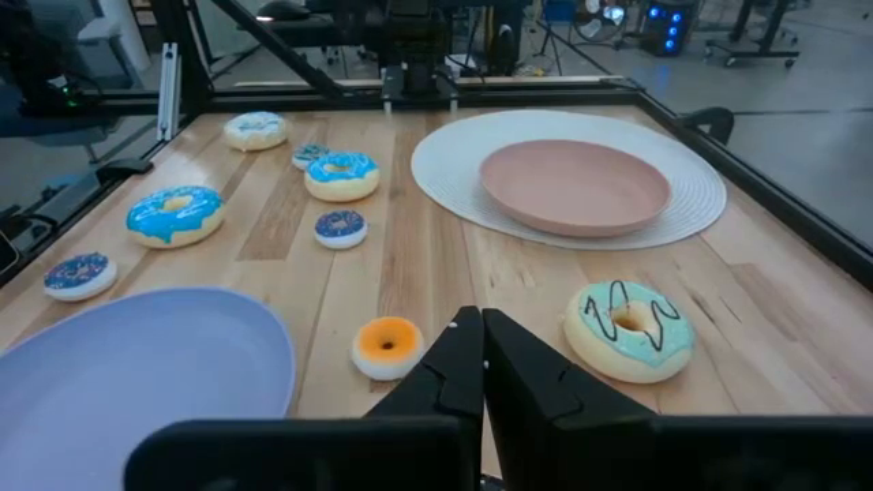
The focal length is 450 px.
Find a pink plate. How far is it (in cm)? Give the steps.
Position in the image: (574, 188)
Endpoints: (482, 177), (667, 200)
Size in pixels = sqrt((667 - 482)^2 + (200 - 177)^2) = 186 px
Real size: about 18.4 cm
Depth = focal length * real size / size in pixels = 450 * 18.4 / 186 = 44.5 cm
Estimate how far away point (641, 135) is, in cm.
61.3
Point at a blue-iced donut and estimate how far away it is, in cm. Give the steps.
Position in the image: (341, 225)
Endpoints: (315, 229), (367, 229)
Size in pixels = 367 - 315 = 52 px
Real size: about 4.8 cm
Depth = focal length * real size / size in pixels = 450 * 4.8 / 52 = 41.5 cm
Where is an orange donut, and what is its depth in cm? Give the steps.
Position in the image: (389, 341)
Endpoints: (362, 372), (411, 324)
Size in pixels = sqrt((411 - 362)^2 + (372 - 324)^2) = 69 px
Real size: about 4.6 cm
Depth = focal length * real size / size in pixels = 450 * 4.6 / 69 = 30.0 cm
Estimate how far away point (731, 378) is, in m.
0.291
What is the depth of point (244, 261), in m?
0.399
